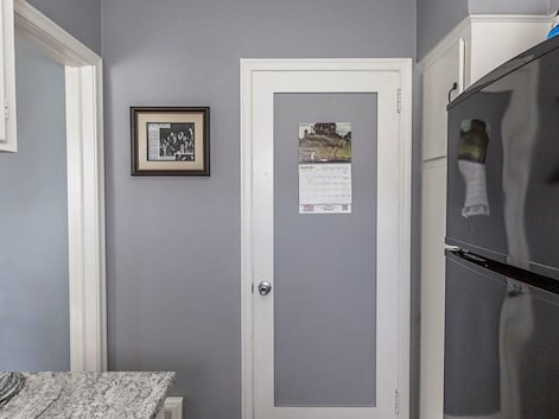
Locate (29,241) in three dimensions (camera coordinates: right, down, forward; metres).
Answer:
(-1.38, 0.18, 2.38)

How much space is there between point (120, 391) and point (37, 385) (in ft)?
0.89

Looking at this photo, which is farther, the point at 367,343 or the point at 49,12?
the point at 367,343

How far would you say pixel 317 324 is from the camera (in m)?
2.32

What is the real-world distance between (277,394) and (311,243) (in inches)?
33.0

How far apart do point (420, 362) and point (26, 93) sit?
2.56 meters

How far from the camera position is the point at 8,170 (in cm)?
239

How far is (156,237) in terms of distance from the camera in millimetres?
2306

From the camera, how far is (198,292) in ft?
7.61

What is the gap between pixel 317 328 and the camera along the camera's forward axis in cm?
232

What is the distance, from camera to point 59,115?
7.75ft

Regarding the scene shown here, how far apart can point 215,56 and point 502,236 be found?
6.12ft

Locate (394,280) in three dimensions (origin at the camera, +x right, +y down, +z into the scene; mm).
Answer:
(611, 377, 2293)

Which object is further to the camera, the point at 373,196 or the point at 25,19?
the point at 373,196

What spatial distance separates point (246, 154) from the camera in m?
2.26

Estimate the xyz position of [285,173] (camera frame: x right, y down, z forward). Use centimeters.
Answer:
(3, -19, 227)

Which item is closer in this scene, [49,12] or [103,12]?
[49,12]

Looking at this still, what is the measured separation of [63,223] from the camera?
93.1 inches

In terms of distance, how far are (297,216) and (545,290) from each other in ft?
5.50

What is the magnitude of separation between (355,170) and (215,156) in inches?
29.2

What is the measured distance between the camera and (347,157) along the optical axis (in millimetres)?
2254
